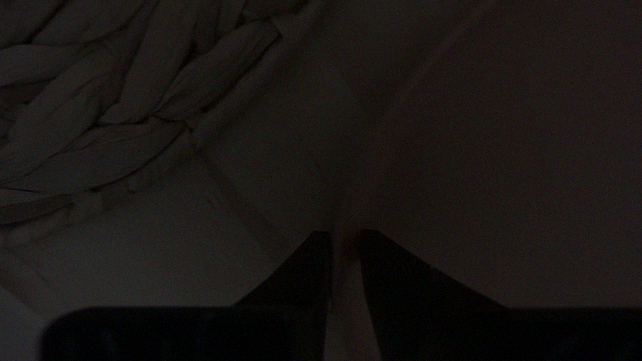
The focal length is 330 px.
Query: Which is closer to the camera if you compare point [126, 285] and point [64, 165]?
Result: Point [64, 165].
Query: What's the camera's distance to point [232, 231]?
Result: 10.2cm.
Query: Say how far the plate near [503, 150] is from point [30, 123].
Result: 13.2cm.
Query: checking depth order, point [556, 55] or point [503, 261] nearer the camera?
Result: Point [556, 55].
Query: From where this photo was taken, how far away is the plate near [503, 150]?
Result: 9.9cm.
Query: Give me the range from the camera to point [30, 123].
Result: 8.3cm.
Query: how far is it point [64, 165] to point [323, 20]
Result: 7.9cm.
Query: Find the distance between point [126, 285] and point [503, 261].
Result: 12.7cm.
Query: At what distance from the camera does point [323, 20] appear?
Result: 8.2cm.
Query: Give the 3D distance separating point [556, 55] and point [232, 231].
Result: 10.7cm.
